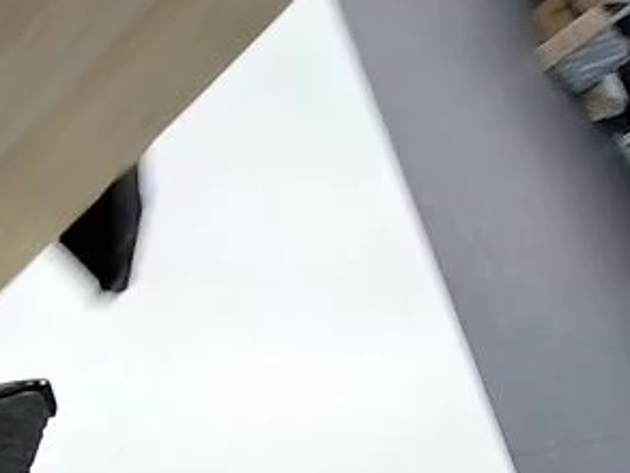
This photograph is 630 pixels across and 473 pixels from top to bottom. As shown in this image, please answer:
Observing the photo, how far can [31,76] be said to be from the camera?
0.306 feet

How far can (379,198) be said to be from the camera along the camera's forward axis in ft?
1.888

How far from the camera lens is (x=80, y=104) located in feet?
0.330

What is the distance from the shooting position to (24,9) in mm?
87

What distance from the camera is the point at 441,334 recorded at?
1.740ft

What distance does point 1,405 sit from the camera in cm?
8.2

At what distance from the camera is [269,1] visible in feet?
0.334

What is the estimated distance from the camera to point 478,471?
1.510ft
